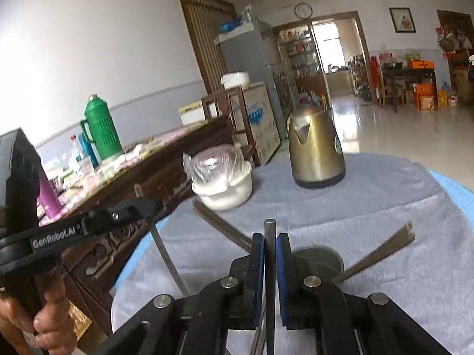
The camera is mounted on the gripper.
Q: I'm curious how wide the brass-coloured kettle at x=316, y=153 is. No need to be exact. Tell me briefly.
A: Maybe 14 cm.
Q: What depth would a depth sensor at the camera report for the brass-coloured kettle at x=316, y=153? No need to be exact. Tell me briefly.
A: Around 54 cm.
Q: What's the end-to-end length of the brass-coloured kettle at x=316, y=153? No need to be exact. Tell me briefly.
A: It's 22 cm long.
